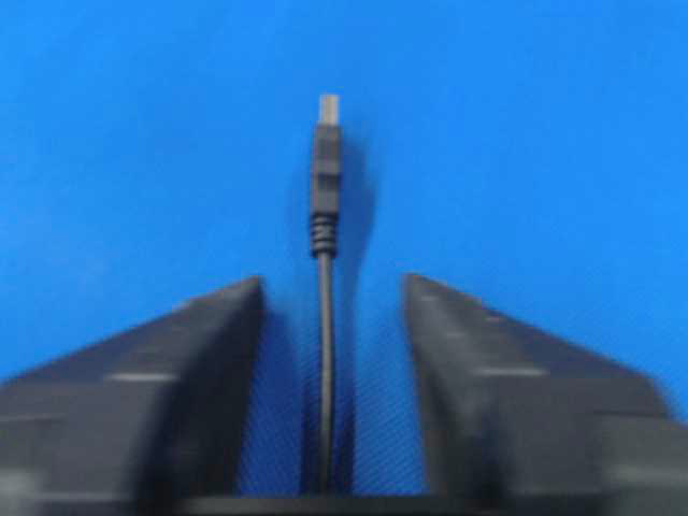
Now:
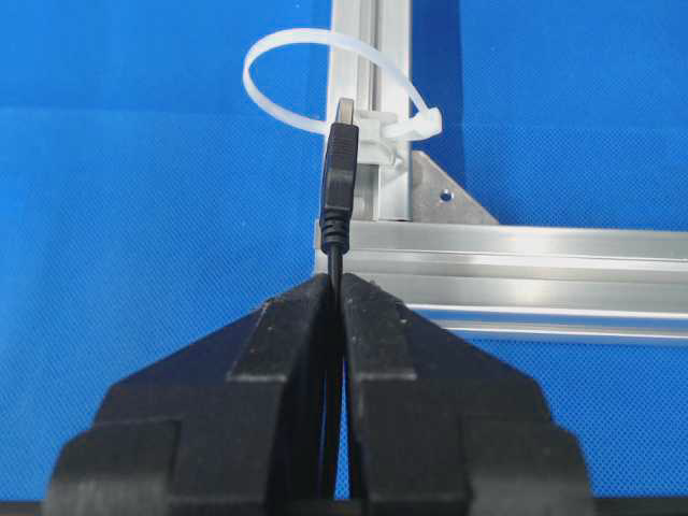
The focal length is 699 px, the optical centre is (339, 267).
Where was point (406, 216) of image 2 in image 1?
out of view
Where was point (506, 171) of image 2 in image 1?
out of view
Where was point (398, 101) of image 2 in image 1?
out of view
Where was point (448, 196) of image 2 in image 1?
out of view
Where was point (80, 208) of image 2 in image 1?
out of view
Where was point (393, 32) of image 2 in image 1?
out of view
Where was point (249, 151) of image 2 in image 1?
out of view
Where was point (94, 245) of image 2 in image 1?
out of view
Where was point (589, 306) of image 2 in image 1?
out of view
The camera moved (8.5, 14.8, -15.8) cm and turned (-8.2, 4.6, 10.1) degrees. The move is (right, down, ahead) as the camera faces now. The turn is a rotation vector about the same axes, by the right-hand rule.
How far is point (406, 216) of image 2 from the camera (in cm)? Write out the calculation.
Match in image 1: out of view, so can't triangulate
Depth ~ 22.5 cm
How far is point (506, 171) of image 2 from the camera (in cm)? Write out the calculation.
Match in image 1: out of view, so can't triangulate
Depth ~ 26.6 cm
